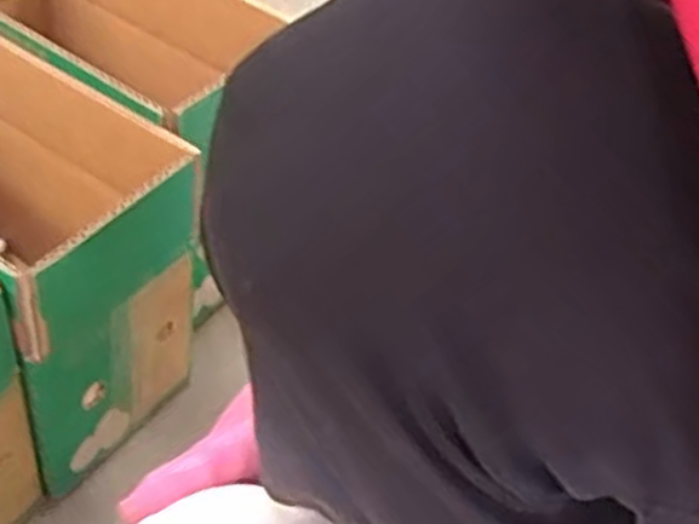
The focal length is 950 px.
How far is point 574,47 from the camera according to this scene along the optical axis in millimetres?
228

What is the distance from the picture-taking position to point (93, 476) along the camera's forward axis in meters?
0.641

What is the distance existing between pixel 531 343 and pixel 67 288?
34.1 cm

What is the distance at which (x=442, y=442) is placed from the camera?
23.3 centimetres

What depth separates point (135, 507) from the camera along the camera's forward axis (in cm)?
45.5

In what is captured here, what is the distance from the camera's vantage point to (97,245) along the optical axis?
19.97 inches

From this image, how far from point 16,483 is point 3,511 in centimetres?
1.9

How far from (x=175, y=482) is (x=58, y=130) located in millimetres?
277

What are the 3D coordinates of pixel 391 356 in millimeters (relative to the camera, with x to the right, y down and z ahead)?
(9, 22, 223)

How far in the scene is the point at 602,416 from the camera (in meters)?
0.229

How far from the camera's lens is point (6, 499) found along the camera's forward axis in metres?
0.581

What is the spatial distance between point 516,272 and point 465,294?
12mm

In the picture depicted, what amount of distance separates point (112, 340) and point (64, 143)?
14.2cm

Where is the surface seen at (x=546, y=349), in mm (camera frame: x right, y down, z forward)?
(44, 20, 224)

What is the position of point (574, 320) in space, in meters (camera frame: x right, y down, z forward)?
(0.050, 0.013, 0.223)

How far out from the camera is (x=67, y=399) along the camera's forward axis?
57.1cm

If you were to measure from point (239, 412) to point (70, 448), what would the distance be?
185 mm

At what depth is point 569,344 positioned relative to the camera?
8.79 inches
